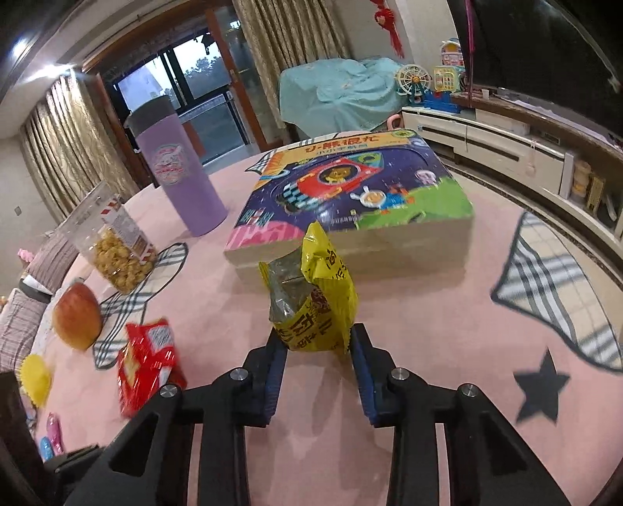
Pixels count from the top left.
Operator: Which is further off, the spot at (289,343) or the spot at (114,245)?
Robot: the spot at (114,245)
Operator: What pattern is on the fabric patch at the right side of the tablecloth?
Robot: Plaid
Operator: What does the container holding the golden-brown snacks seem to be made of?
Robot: Clear plastic
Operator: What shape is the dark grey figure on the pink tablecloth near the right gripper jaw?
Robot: Star
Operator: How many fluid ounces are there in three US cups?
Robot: Three US cups equal 24 US fluid ounces.
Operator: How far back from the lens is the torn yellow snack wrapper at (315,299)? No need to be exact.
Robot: 4 inches
